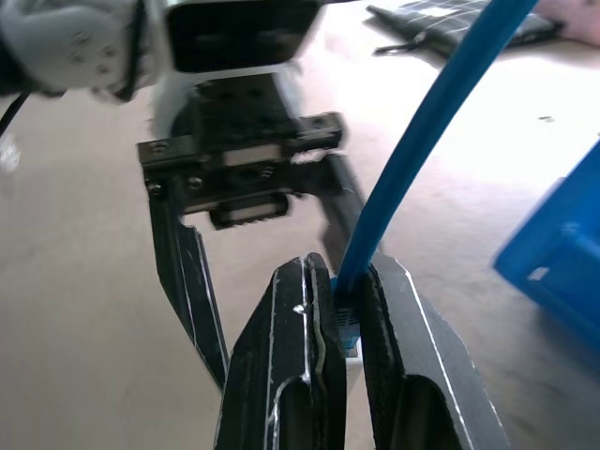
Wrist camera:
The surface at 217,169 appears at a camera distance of 13.7 cm.
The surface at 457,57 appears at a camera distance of 6.0 cm.
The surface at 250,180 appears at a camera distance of 15.0 cm.
